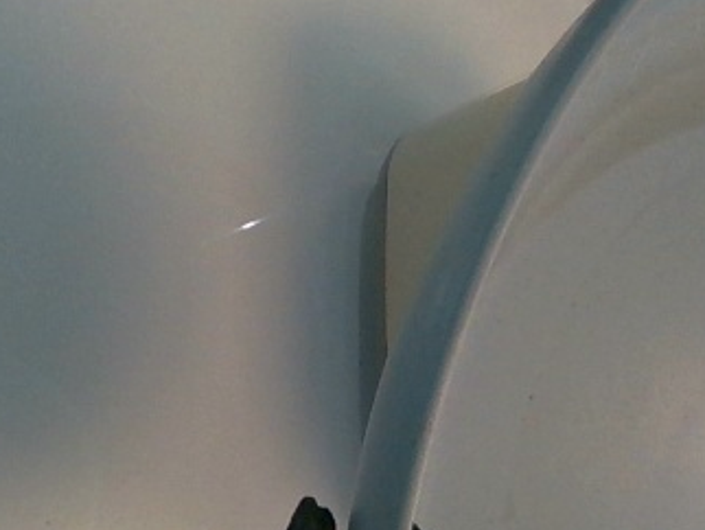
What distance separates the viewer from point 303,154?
0.450m

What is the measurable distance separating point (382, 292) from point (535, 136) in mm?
373

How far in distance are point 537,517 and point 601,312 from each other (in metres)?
0.032

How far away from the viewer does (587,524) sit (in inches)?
5.26

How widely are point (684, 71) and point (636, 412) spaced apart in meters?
0.052

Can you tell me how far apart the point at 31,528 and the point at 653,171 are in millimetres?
277

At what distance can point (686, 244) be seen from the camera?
14.5 centimetres

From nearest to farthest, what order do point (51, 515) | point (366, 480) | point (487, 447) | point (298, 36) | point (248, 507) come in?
1. point (366, 480)
2. point (487, 447)
3. point (51, 515)
4. point (248, 507)
5. point (298, 36)

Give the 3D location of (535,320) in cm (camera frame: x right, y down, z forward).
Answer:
(2.5, 0.8, 12.4)

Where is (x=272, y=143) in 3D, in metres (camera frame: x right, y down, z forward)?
(-0.041, -0.060, 0.440)

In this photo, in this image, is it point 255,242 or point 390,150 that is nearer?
point 255,242

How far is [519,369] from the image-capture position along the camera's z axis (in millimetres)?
123

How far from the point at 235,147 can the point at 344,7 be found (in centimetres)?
11.8

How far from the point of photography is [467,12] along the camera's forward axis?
21.76 inches

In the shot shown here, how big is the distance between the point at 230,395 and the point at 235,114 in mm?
138

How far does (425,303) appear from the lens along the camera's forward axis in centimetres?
8.6

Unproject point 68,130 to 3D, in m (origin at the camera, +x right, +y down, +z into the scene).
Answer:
(-0.123, -0.058, 0.376)

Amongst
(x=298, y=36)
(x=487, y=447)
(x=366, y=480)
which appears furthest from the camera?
(x=298, y=36)

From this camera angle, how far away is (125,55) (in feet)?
1.318

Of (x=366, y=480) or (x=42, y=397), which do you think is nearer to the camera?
(x=366, y=480)

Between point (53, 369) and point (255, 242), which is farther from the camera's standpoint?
point (255, 242)

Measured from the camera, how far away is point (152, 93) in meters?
0.406

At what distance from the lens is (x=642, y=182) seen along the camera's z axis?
13.7 centimetres
